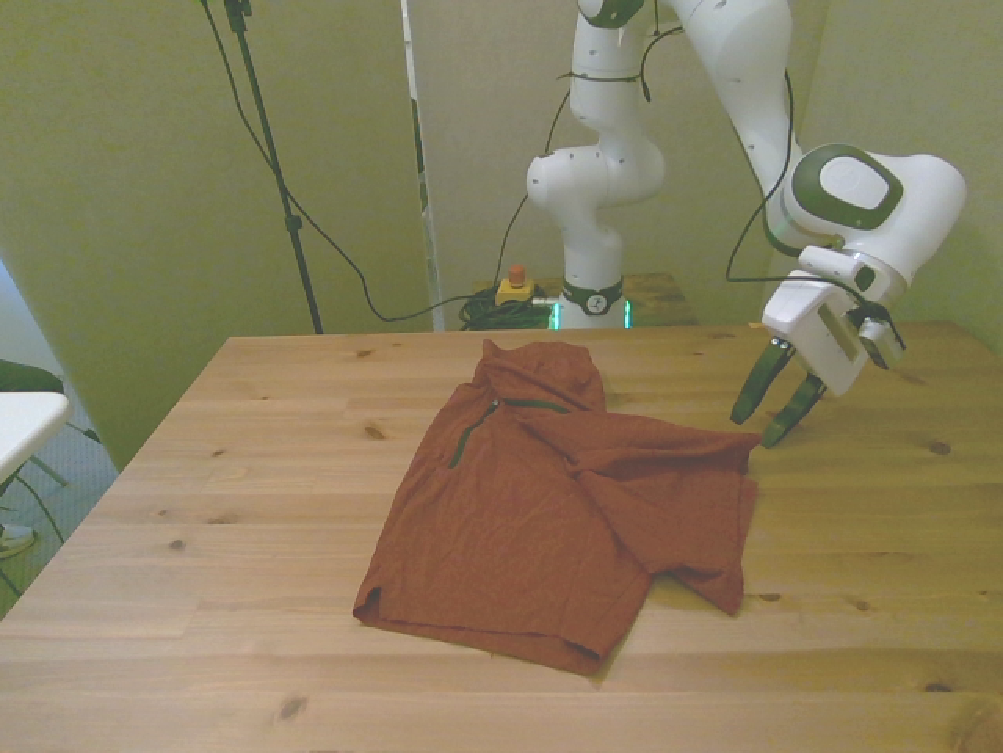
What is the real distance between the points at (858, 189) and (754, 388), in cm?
23.2
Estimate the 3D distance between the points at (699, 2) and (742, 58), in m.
0.08
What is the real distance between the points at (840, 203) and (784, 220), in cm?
8.4
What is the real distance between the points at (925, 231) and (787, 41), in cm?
27.1
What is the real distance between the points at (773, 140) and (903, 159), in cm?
16.3
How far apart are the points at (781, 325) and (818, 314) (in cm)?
4.6
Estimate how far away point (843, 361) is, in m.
0.70
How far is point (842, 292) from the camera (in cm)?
62.2
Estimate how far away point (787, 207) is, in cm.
69.3
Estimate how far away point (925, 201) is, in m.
0.63
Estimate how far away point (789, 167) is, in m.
0.77
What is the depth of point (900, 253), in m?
0.64
